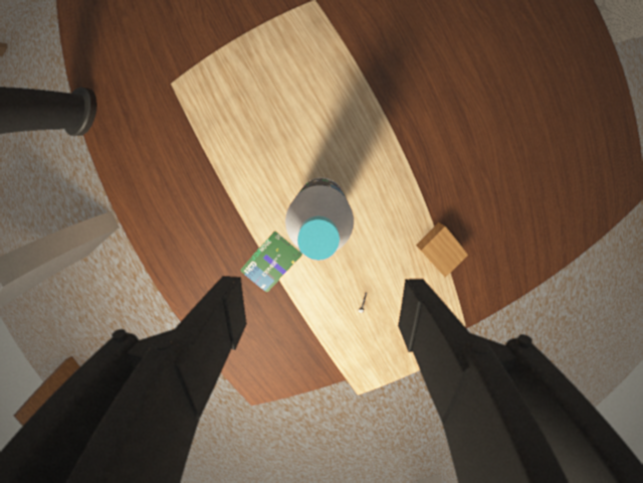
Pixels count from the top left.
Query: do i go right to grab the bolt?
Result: yes
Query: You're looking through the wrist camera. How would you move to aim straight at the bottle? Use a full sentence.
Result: In the wrist camera view, aligning the jaws with the bottle takes a move of 0.2cm left and 0.6cm up.
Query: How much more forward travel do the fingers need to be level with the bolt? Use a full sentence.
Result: The fingertips would draw even with the bolt after a forward move of 27.0cm.
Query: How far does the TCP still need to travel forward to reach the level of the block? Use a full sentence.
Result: Looking down the gripper's axis, the fingertips are behind the block by 25.0cm.
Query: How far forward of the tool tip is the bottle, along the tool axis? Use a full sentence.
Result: Moving straight along its axis, the tool tip reaches the level of the bottle after 9.1cm.
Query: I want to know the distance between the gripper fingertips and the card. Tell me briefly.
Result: Straight-line range from the fingertips to the card: 29.9cm.
